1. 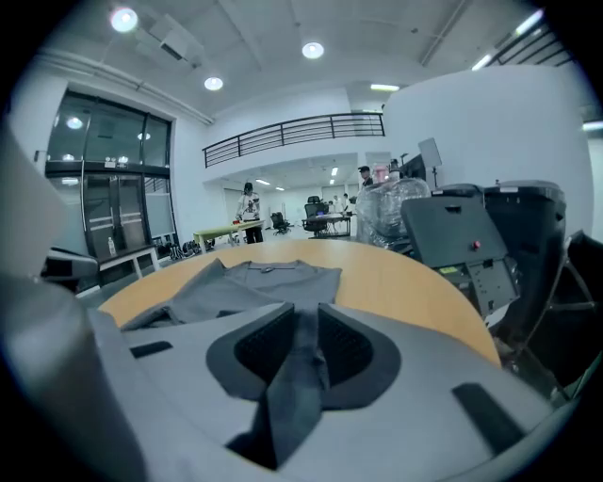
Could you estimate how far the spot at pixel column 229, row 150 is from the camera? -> Roughly 4.16 m.
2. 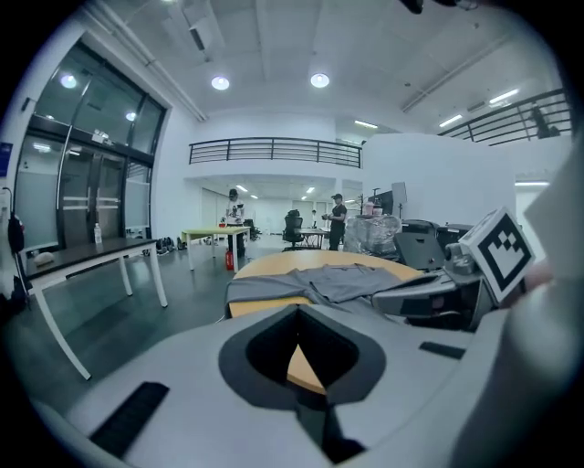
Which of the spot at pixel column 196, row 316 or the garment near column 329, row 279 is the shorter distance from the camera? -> The garment near column 329, row 279.
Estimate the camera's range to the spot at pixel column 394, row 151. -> Somewhere near 2.58 m.
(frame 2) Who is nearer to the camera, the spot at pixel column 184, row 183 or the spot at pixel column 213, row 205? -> The spot at pixel column 184, row 183, I think.
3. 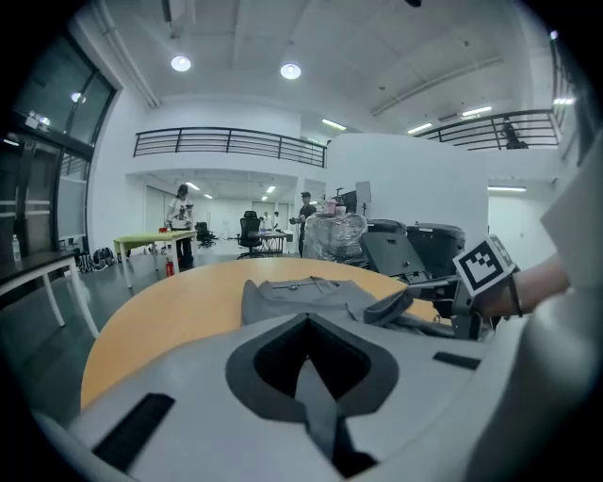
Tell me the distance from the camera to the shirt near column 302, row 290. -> It's roughly 0.47 m from the lens.
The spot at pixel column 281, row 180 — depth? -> I'd say 4.41 m.
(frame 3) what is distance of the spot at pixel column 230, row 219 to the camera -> I'd estimate 6.46 m.
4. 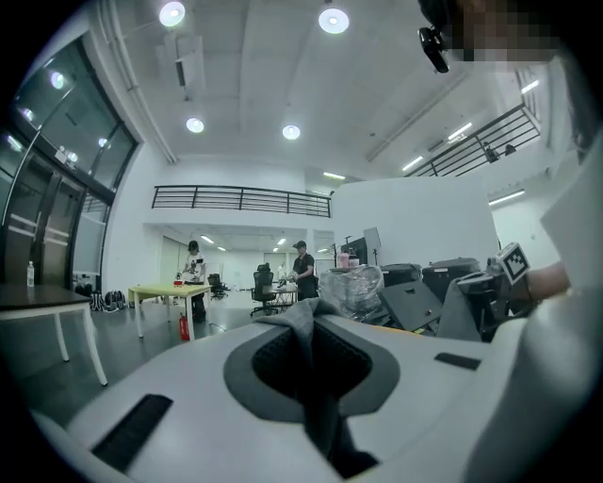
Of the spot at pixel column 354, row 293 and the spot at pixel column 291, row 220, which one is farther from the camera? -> The spot at pixel column 291, row 220 is the farther one.
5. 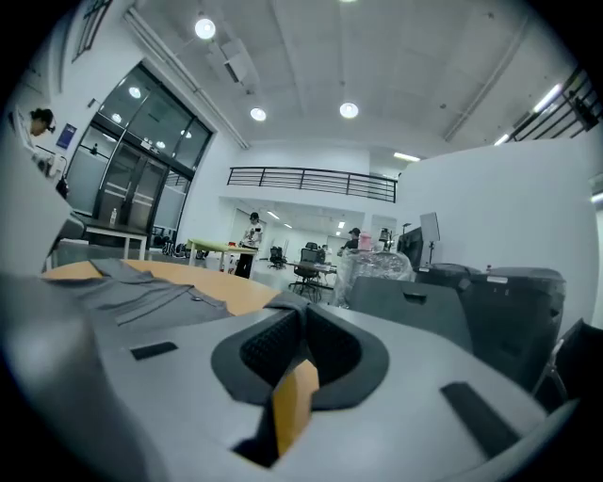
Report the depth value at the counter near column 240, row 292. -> Approximately 0.60 m.
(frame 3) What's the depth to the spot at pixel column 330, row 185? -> 4.12 m, roughly.
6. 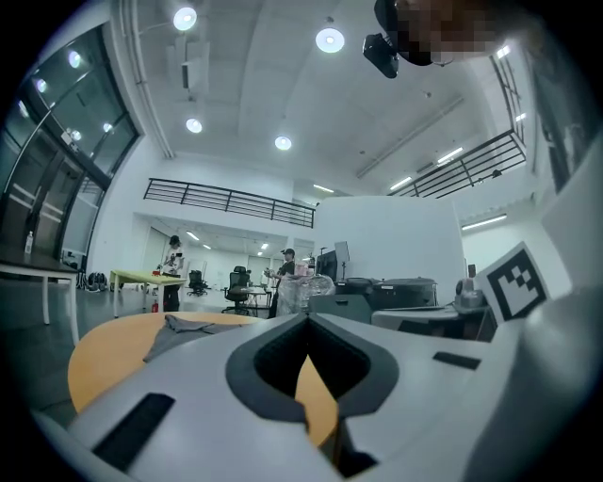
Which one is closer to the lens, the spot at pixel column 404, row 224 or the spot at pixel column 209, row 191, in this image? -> It looks like the spot at pixel column 404, row 224 is nearer.
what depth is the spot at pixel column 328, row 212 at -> The spot at pixel column 328, row 212 sits about 4.29 m away.
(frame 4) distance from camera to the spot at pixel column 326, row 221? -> Close to 4.75 m.
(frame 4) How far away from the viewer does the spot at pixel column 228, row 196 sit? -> Its depth is about 4.07 m.
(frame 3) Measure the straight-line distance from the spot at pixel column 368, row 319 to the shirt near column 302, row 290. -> That's roughly 0.24 m.
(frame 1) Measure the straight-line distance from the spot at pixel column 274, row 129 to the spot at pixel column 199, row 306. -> It comes to 5.01 m.
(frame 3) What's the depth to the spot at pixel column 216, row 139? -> That's 3.13 m.
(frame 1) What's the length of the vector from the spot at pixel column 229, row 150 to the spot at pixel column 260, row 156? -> 1.35 m
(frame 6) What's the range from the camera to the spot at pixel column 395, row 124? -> Looks like 3.62 m.
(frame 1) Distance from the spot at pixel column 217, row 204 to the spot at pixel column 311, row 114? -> ~4.71 m
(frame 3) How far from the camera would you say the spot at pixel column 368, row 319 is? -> Approximately 0.28 m.
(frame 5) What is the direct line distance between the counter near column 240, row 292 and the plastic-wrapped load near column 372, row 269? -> I'd say 0.83 m.
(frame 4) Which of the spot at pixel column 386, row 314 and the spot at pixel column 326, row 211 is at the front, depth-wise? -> The spot at pixel column 386, row 314 is nearer.
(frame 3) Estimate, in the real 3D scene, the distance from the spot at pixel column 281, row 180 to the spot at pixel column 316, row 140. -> Estimated: 3.31 m.
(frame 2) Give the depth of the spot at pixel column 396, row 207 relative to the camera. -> Its depth is about 2.39 m.
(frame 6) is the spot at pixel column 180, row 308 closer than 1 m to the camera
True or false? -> false
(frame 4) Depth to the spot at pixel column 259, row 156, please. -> About 4.46 m.
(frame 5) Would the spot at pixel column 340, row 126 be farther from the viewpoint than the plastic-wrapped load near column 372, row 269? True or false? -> true
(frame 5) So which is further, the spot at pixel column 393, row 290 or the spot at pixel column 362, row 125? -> The spot at pixel column 362, row 125, I'd say.
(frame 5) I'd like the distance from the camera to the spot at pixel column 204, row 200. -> Around 4.31 m.
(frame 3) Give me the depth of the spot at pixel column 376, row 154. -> Looks like 2.48 m.
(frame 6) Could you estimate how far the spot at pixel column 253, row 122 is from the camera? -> Close to 3.96 m.
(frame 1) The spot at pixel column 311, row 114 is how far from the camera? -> That's 3.58 m.
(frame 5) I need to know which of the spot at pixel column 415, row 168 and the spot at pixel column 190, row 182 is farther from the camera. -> The spot at pixel column 190, row 182.
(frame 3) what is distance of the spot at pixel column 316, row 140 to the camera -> It's about 5.76 m away.
